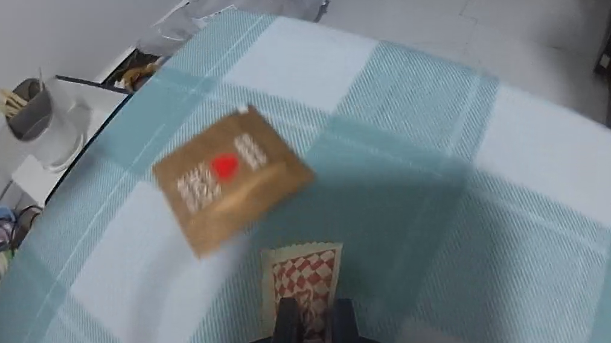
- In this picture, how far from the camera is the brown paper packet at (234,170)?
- Roughly 6.3 inches.
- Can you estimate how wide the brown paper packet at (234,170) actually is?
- About 2.3 inches across.
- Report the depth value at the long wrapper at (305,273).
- About 5.1 inches from the camera.
